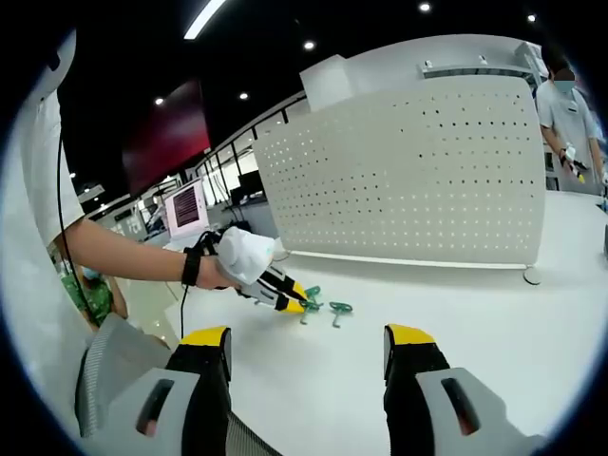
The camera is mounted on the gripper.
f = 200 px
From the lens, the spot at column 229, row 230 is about 25.2 cm away.
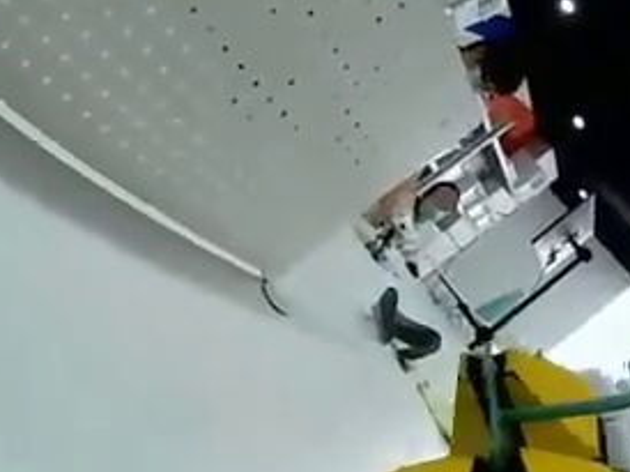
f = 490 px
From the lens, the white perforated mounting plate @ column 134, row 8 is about 34.2 cm away.
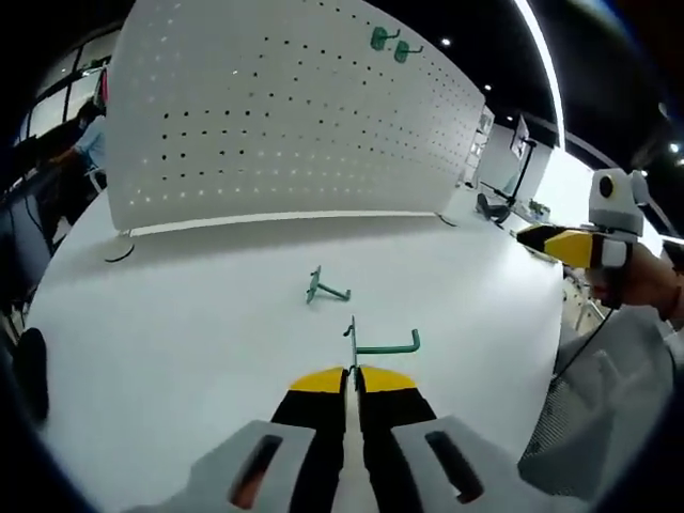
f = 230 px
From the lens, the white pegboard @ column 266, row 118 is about 22.7 cm away.
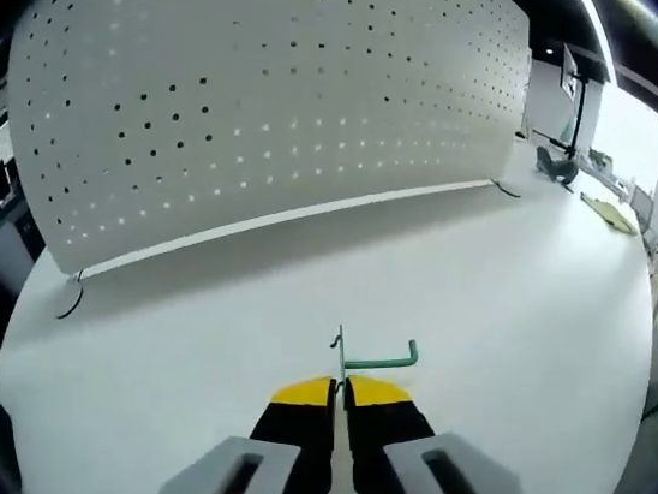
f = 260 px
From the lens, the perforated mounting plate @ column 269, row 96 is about 18.9 cm away.
